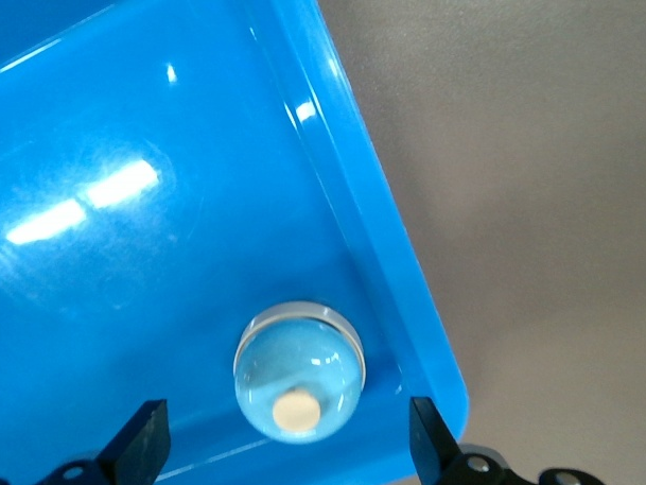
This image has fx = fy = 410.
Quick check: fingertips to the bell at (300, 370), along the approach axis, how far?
13 mm more.
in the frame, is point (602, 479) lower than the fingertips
Yes.
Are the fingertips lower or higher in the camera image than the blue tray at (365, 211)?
The fingertips are lower in the camera image.
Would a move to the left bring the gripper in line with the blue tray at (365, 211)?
No
